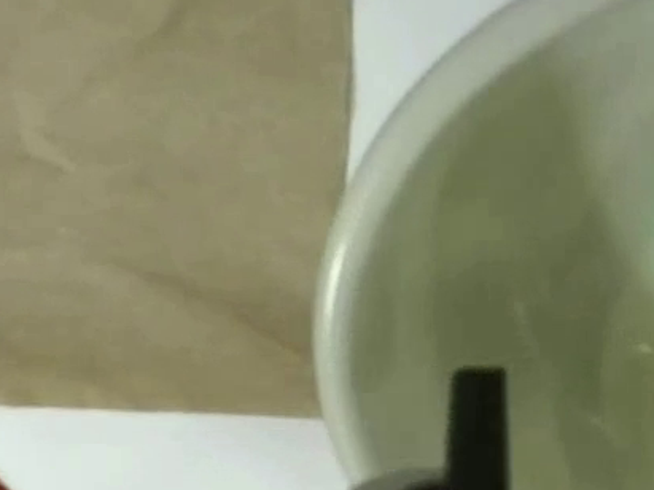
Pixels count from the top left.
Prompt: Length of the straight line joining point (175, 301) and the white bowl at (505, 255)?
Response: The segment joining point (175, 301) and the white bowl at (505, 255) has a length of 73 mm.

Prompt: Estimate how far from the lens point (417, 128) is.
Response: Point (417, 128) appears at a camera distance of 155 mm.

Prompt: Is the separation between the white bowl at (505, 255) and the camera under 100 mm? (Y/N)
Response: N

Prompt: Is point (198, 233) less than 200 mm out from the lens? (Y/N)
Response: N

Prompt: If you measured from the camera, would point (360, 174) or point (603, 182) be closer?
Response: Of point (360, 174) and point (603, 182), nearest the camera position is point (360, 174).

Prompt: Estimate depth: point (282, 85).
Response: Relative to the camera, point (282, 85) sits at a depth of 221 mm.

